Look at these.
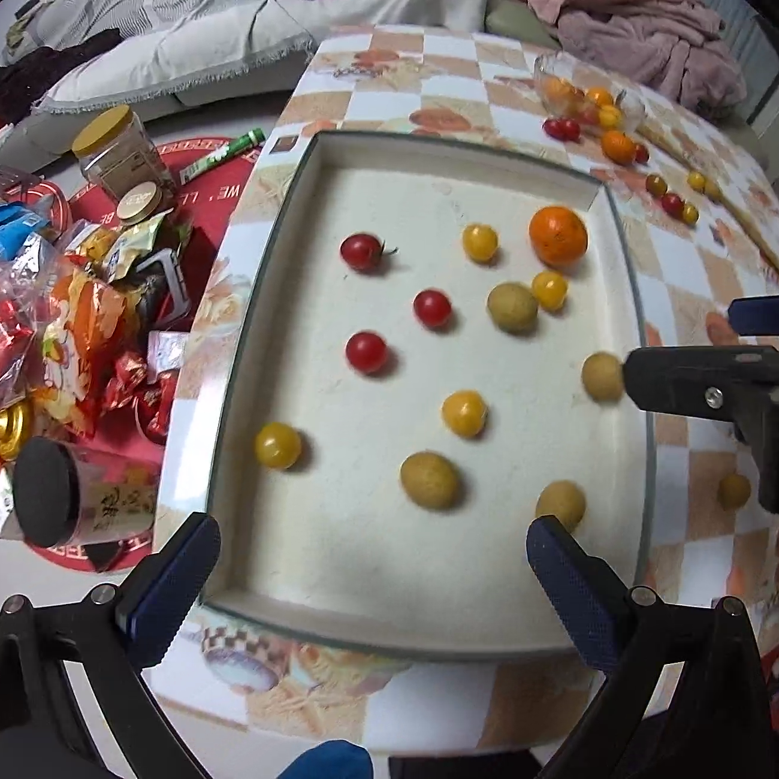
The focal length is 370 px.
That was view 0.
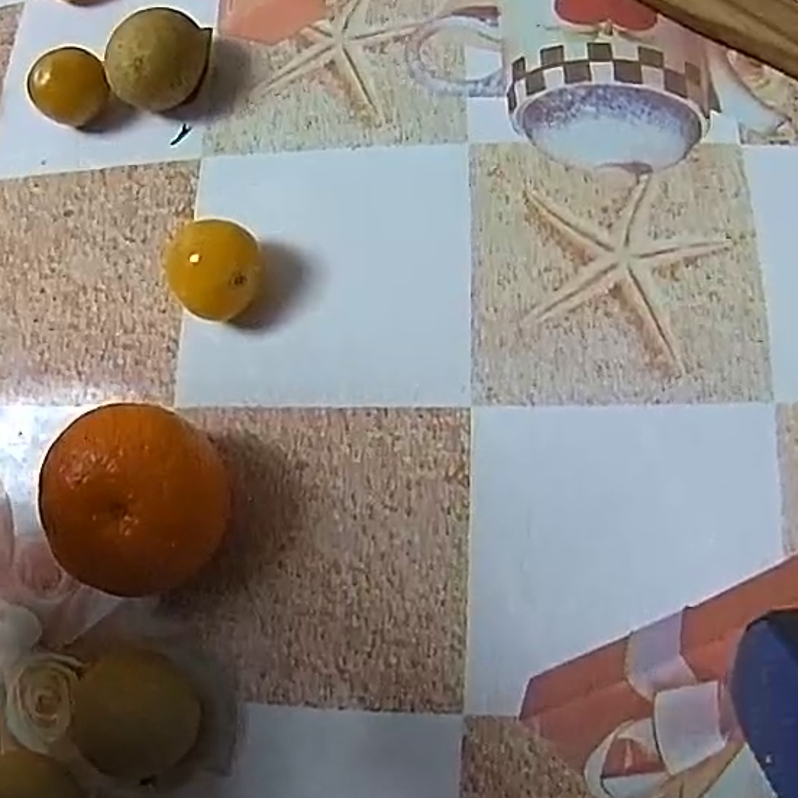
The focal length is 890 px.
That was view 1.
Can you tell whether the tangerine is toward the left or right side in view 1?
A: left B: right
A: left
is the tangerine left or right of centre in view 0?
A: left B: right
B: right
